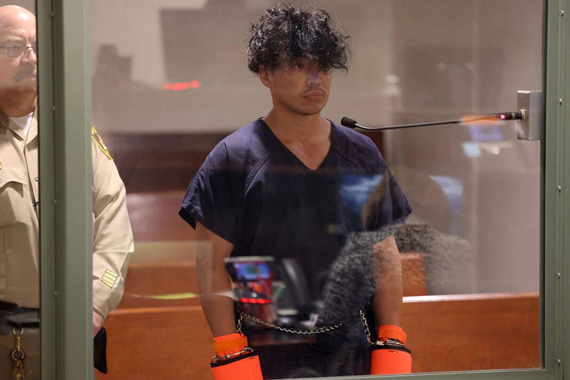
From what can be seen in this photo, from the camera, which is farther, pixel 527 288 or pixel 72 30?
pixel 527 288

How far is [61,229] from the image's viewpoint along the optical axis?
12.3 ft

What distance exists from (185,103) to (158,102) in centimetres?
8

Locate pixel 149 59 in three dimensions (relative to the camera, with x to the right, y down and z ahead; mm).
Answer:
(-356, -344, 3971)

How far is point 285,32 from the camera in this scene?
4.19 m

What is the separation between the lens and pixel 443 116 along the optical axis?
4.38 metres

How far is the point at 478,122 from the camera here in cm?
444

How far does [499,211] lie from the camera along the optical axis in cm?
450

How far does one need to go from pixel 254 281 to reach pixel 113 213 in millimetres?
473

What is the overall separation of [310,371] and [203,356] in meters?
0.32

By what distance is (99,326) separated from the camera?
3985mm

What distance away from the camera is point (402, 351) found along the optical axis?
4.43 m

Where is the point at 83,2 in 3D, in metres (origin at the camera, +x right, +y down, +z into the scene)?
(-0.50, -0.46, 3.71)

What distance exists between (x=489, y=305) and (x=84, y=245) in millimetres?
1376

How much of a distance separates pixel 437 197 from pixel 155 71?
3.14 ft

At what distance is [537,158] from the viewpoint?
4.41m

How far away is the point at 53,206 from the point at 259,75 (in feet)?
2.43

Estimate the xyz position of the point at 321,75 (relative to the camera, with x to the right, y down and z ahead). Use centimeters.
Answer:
(10, -32, 424)

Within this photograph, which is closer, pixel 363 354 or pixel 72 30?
pixel 72 30

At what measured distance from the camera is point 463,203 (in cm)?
445
